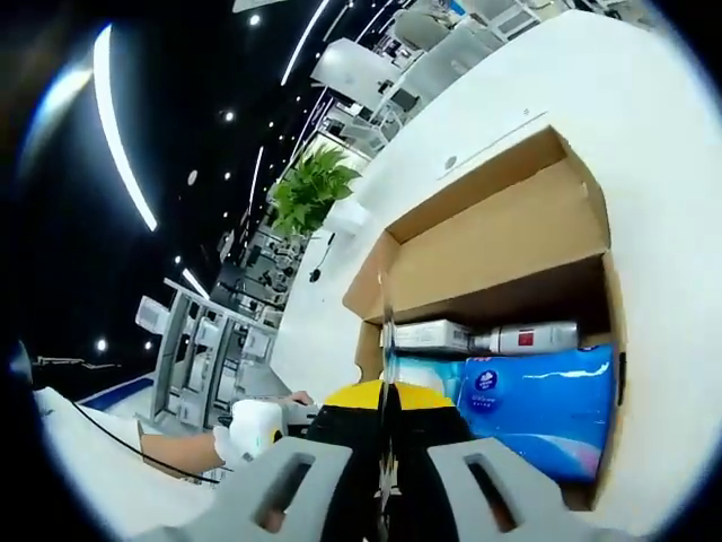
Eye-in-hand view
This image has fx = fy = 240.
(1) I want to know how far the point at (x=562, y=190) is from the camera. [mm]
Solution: Approximately 158 mm
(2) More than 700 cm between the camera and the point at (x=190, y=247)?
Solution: No
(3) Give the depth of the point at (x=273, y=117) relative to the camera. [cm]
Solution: Approximately 370.4 cm
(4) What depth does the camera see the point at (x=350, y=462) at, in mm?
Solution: Approximately 51 mm
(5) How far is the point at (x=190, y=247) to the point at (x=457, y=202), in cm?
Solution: Approximately 416.4 cm
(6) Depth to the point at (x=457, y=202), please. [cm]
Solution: Approximately 29.5 cm
